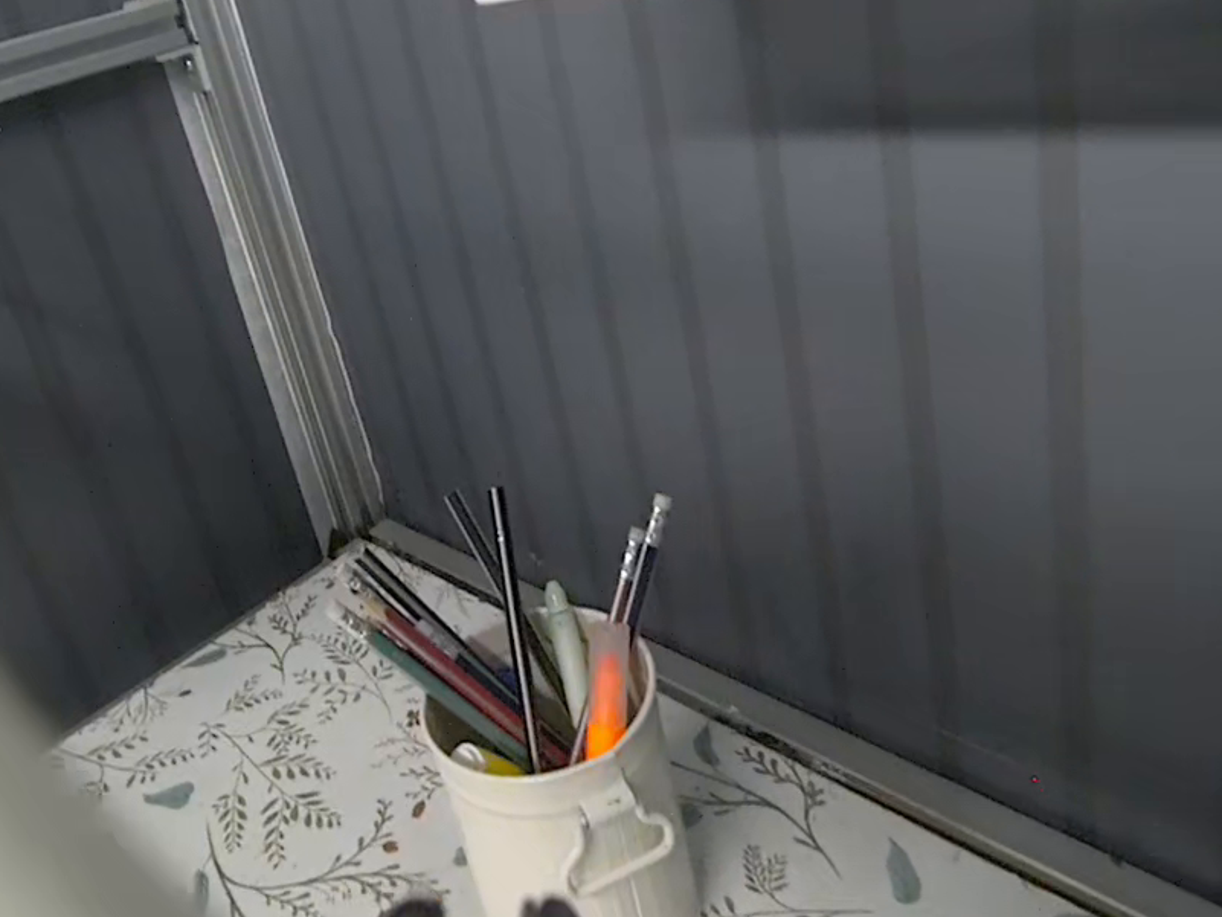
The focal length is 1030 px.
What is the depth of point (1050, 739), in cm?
42.2
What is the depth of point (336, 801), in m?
0.538
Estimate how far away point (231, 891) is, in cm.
50.1
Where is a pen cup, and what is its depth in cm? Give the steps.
Location: (575, 833)
Edge pixels: (471, 872), (677, 809)
Size in pixels = √((677 - 471)² + (872 - 809)²) = 215 px
Real size ≈ 8.2 cm
Distance = focal length · real size / size in pixels = 1030 · 8.2 / 215 = 39.3 cm
